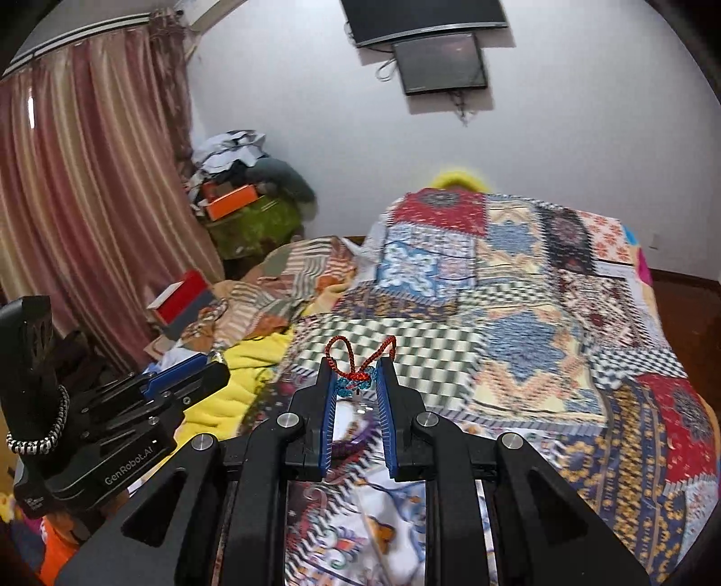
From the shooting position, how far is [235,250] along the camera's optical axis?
5.227 ft

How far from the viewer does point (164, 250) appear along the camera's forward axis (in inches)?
56.41

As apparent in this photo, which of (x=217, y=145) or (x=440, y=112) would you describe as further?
(x=217, y=145)

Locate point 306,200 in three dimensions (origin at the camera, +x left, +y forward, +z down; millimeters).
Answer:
(286, 1663, -614)

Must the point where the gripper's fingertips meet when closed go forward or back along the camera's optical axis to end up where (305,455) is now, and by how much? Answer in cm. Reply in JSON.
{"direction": "back", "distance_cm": 6.3}

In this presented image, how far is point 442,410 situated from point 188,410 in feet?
1.52

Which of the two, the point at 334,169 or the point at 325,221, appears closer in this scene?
the point at 334,169

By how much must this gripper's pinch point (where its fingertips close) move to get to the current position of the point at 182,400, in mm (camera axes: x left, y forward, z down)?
(100, 4, 24)

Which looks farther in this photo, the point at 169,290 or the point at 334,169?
the point at 334,169

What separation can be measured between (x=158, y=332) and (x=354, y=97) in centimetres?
173.7

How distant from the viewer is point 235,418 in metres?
0.42

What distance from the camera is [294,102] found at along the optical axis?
128.3 centimetres

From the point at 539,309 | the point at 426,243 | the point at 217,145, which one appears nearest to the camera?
the point at 539,309

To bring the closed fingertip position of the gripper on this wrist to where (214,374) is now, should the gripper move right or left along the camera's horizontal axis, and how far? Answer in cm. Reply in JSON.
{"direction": "left", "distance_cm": 9.0}

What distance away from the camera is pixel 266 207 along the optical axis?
4.870ft

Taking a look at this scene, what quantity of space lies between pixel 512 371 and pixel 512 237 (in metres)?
0.42

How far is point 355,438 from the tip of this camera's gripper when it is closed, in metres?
0.17

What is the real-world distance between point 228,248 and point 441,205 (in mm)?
1372

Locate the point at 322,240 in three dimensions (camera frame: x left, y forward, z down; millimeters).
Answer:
(115, 1073, -227)

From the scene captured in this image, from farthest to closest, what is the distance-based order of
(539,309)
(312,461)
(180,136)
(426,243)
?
(180,136)
(426,243)
(539,309)
(312,461)

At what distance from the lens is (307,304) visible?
35.71 inches

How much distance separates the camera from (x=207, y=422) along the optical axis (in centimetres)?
41.5

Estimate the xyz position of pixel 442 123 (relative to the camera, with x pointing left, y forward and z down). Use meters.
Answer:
(-0.433, 1.094, -0.833)

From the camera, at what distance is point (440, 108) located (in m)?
1.04

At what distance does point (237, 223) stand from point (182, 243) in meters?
0.43

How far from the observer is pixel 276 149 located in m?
1.54

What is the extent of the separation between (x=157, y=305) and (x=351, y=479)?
41.70 inches
